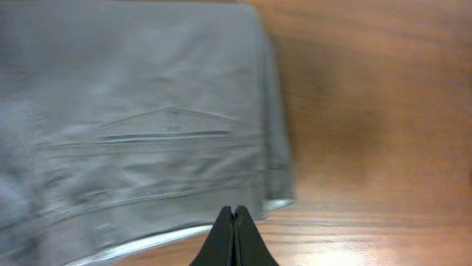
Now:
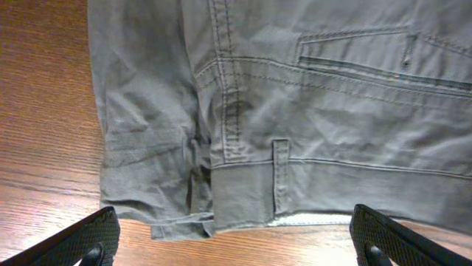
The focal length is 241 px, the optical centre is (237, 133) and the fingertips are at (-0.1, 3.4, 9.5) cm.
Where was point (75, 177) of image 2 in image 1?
out of view
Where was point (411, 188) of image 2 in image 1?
[201, 203]
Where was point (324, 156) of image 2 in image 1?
[136, 196]
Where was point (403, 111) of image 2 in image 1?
[184, 155]
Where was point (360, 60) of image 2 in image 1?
[144, 131]
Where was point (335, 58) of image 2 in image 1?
[125, 133]
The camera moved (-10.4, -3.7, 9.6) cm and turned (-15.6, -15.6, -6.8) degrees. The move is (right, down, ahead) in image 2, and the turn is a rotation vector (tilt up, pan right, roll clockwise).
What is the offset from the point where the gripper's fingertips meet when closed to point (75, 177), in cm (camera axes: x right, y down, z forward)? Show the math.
Match in image 1: out of view, so can't triangulate
Depth ≈ 18.7 cm
Right of the camera ≈ -12.7 cm
Down from the camera ≈ 3.5 cm
From the fingertips = (right, down, depth) - fingertips = (-12.7, 3.5, 18.7) - (-0.1, 3.4, 9.5) = (-12.6, 0.1, 9.2) cm
Between the fingers? no
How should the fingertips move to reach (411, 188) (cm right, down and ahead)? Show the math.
Match in image 1: (201, 203)
Lens distortion: small
Without the rotation = (201, 203) rotated by (15.6, 15.6, 6.8) degrees = (264, 134)
Shift in x = 264 - 411 = -147 px
Pixels from centre = 264 - 237 = 27 px
Depth = (focal length · move right - pixels from centre · move ahead) / shift = (241 · (-10.4) - 27 · 9.6) / (-147) = (-2506.4 - 259.2) / (-147) = -2765.6 / (-147) = 18.8 cm
Right of the camera ≈ 13.8 cm
Down from the camera ≈ 4.4 cm
From the fingertips = (right, down, depth) - fingertips = (13.8, 4.4, 18.8) - (-0.1, 3.4, 9.5) = (13.9, 1.0, 9.3) cm
Between the fingers? no
